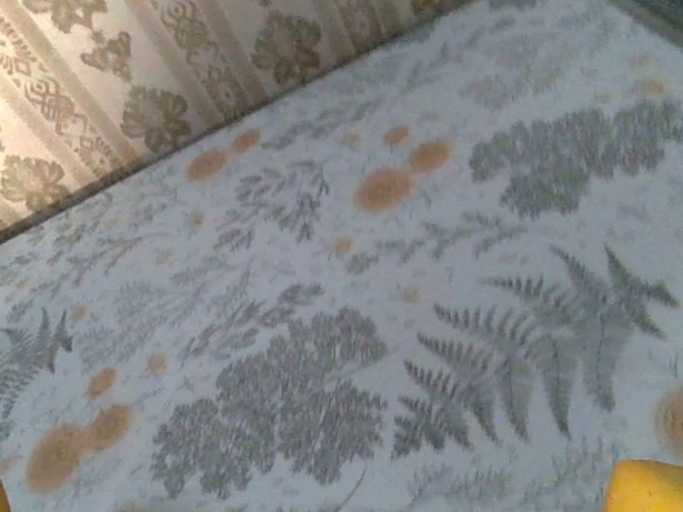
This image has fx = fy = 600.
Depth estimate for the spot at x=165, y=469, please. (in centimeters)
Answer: That's 33.9 cm.
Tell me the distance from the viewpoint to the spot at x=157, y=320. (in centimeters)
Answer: 42.1 cm.
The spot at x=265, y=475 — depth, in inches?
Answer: Roughly 12.4 in from the viewpoint.
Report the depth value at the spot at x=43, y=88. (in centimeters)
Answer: It's about 51.5 cm away.
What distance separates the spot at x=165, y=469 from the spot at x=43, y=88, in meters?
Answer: Somewhere around 0.363 m.
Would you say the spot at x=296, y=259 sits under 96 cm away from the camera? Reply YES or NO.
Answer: YES
